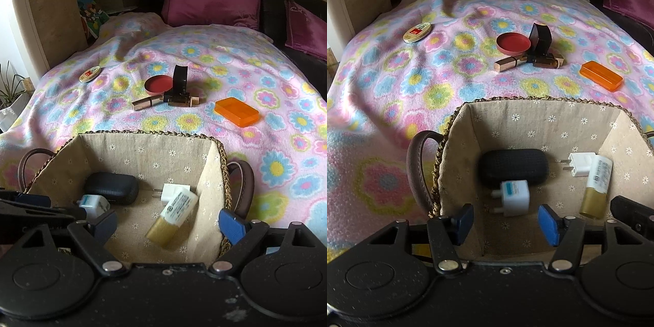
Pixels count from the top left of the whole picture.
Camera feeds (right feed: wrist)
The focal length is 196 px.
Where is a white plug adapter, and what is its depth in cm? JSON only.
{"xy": [515, 198], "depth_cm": 20.2}
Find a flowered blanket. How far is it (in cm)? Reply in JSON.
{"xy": [375, 104], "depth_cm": 27.0}
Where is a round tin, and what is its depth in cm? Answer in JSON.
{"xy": [417, 33], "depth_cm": 34.1}
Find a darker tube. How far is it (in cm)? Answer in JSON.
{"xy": [547, 63], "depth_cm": 33.7}
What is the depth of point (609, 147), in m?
0.253
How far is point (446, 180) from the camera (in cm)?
15.6
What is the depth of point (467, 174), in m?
0.206
